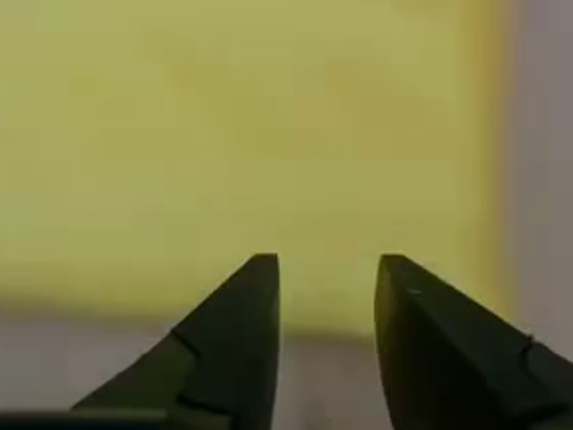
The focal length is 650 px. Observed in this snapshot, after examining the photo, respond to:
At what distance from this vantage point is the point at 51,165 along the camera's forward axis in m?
0.151

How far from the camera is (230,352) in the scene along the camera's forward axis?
0.071 m

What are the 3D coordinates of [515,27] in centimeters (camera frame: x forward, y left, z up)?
(16.7, -5.9, 4.9)

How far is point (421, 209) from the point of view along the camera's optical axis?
0.497 feet

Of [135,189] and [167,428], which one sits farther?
[135,189]

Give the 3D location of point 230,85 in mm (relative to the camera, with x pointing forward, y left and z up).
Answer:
(159, 14, 32)

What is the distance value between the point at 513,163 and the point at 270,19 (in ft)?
0.230

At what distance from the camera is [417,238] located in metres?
0.149

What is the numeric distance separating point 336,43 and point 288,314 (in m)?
0.069

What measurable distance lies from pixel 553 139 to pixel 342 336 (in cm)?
7.0

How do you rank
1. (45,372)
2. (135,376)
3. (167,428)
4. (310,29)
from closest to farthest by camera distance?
1. (167,428)
2. (135,376)
3. (45,372)
4. (310,29)

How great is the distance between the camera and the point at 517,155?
0.156 metres

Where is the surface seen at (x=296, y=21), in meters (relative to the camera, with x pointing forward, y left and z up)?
(0.165, -0.002, 0.050)

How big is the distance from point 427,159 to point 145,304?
7.3 centimetres

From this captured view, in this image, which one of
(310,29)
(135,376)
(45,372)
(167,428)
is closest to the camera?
(167,428)

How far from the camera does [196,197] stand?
0.493 feet

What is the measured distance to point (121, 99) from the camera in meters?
0.157

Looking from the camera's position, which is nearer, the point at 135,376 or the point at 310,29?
the point at 135,376

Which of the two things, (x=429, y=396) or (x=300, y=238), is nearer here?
(x=429, y=396)

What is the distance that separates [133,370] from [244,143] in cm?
9.4

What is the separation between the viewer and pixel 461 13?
0.168 m

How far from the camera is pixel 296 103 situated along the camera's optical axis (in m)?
0.158
